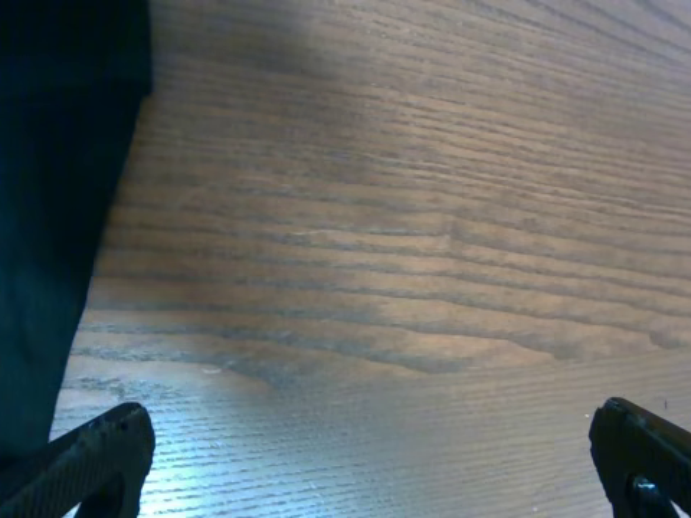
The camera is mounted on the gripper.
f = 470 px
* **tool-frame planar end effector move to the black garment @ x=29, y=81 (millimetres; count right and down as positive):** (-126, -56)
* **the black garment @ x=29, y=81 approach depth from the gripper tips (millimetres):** 111
